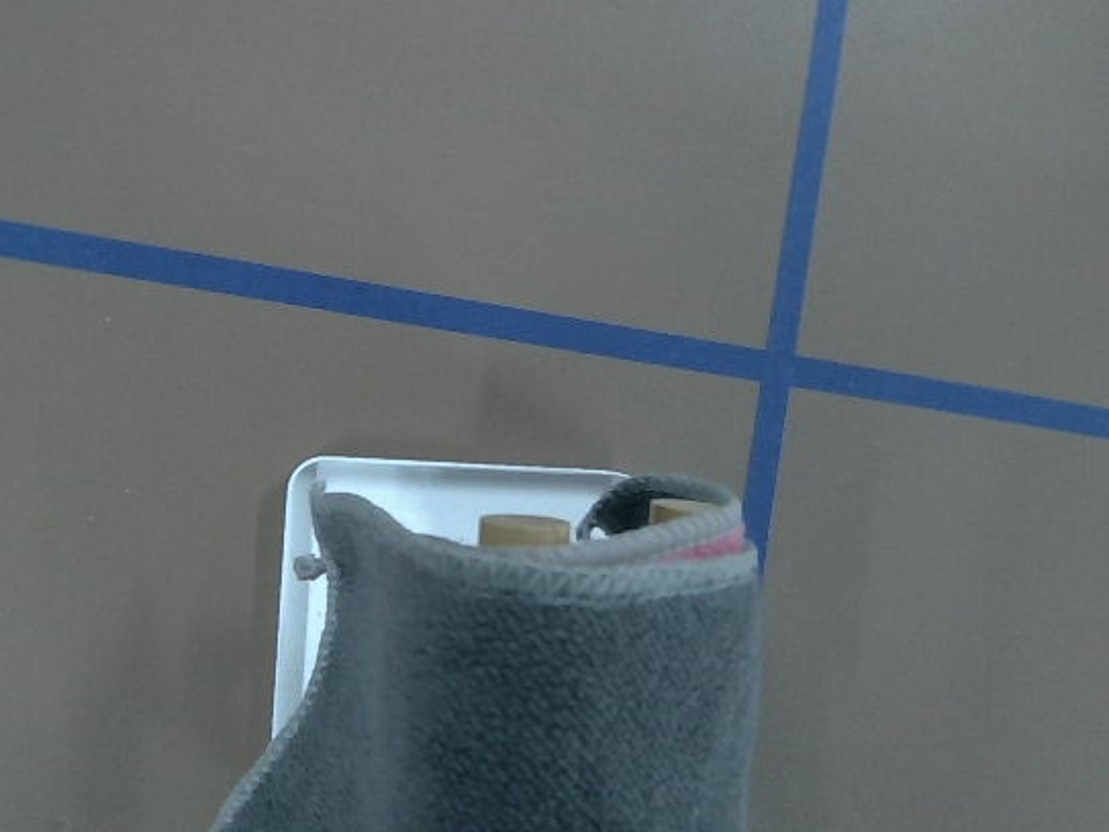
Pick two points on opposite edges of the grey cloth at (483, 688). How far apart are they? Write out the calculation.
Physical size ~ 9.0 cm
Edge pixels: (307, 688), (756, 688)
Size in pixels = 756 - 307 = 449 px
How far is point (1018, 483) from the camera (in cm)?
31.5
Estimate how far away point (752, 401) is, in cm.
29.6
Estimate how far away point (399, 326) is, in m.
0.275
